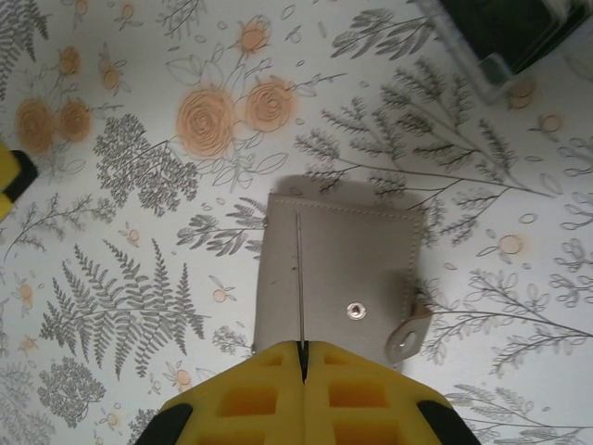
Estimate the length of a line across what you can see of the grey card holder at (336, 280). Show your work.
Real size ≈ 7.9 cm
Edges: (260, 271), (413, 290)
Size in pixels = √((413 - 260)² + (290 - 271)²) = 154 px
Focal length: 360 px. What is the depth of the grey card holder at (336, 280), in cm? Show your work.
Distance from the camera = focal length × real size / size in pixels = 360 × 7.9 / 154 = 18.5 cm
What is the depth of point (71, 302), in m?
0.269
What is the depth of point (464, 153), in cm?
16.7
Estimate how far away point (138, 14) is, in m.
0.220
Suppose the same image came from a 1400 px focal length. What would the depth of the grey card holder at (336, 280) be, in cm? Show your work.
Distance from the camera = focal length × real size / size in pixels = 1400 × 7.9 / 154 = 71.8 cm
